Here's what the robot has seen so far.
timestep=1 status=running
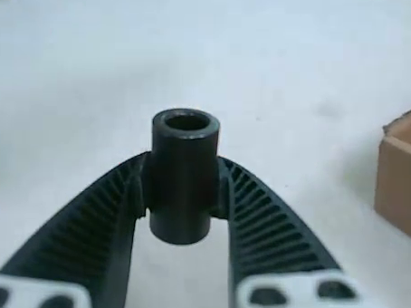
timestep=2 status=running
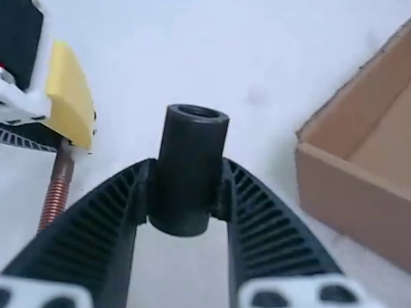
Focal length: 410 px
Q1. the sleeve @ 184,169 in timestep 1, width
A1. Close to 0.019 m.

